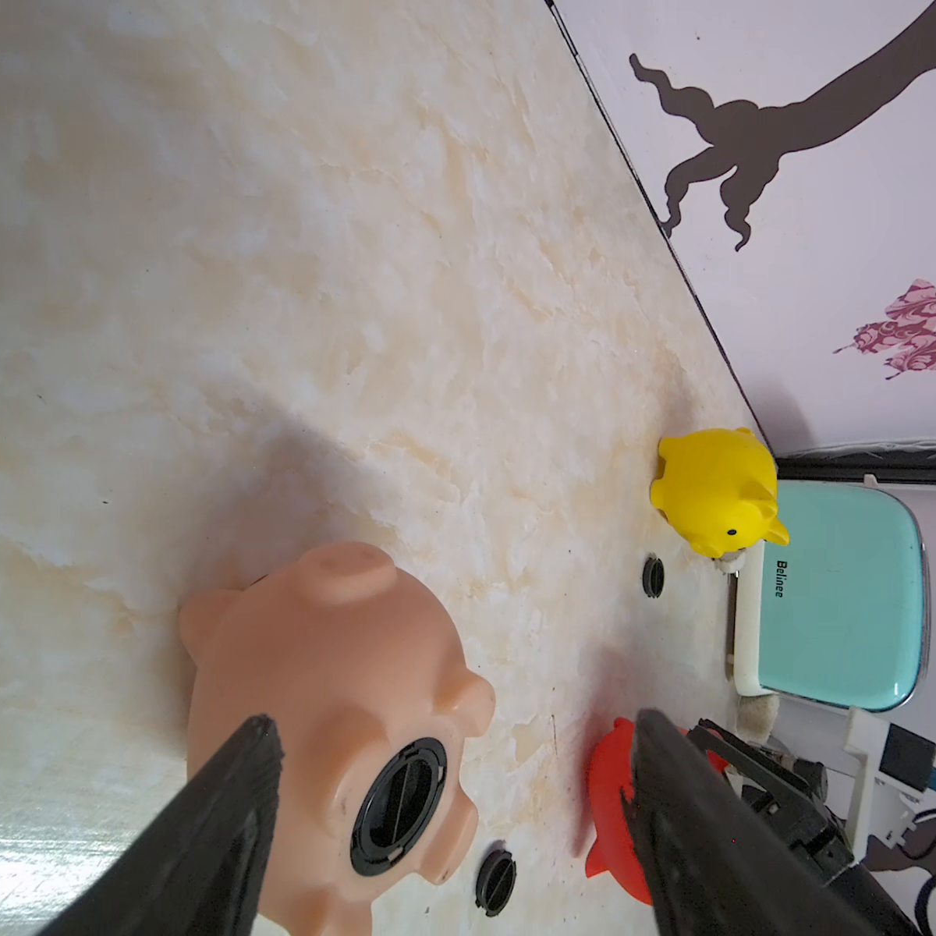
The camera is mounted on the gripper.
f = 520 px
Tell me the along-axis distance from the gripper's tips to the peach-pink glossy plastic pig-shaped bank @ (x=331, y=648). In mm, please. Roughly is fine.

It's 60 mm.

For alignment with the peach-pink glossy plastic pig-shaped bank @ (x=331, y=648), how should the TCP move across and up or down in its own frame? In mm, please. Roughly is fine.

Move the gripper 37 mm to the left and 40 mm down.

